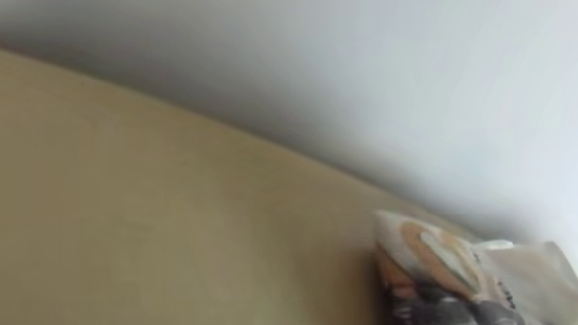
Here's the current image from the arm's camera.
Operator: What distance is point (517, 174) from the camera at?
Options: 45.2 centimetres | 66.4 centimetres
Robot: 66.4 centimetres
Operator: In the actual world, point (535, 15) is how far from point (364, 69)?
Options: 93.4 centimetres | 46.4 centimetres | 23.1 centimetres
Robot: 23.1 centimetres
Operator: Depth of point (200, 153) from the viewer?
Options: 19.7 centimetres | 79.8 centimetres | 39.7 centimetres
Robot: 39.7 centimetres
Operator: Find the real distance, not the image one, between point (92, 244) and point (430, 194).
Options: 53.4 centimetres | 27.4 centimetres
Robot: 53.4 centimetres
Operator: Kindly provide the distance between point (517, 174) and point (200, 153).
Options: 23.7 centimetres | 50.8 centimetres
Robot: 50.8 centimetres
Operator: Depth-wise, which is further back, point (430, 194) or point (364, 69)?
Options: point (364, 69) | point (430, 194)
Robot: point (430, 194)
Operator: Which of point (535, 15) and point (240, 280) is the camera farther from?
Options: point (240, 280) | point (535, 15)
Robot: point (535, 15)
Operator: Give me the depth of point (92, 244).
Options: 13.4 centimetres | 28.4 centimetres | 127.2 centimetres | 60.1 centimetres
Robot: 28.4 centimetres
